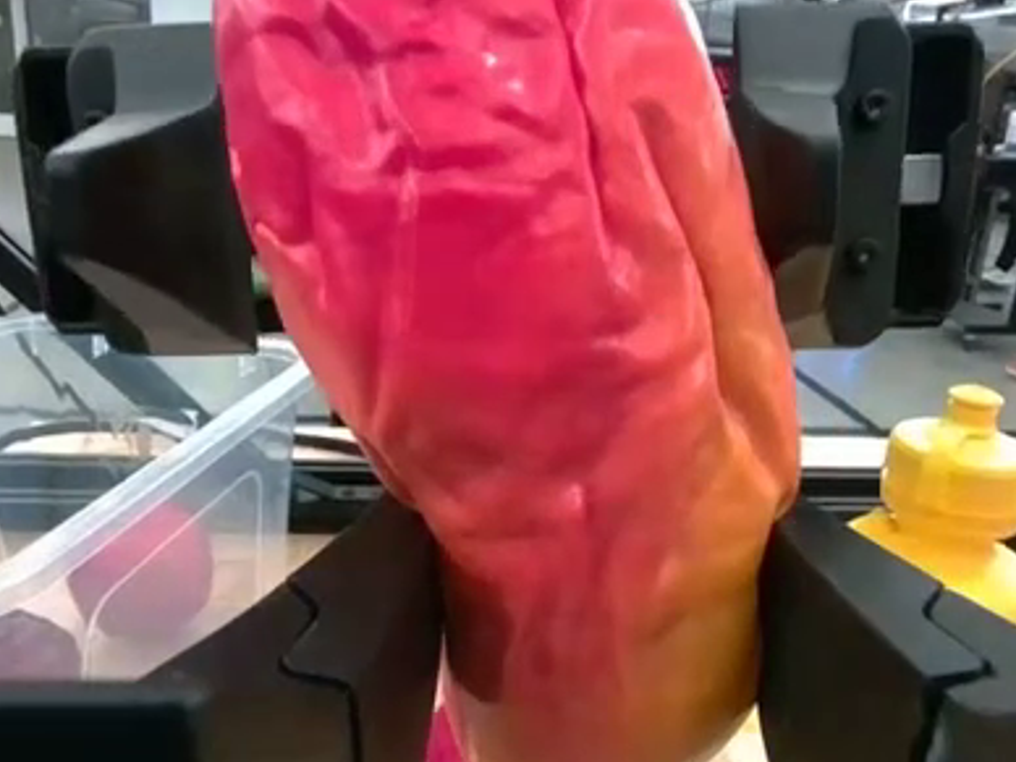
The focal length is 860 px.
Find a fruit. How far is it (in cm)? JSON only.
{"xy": [582, 655], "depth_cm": 8.6}
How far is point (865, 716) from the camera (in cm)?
6.9
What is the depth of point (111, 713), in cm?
3.5
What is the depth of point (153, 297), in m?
0.125
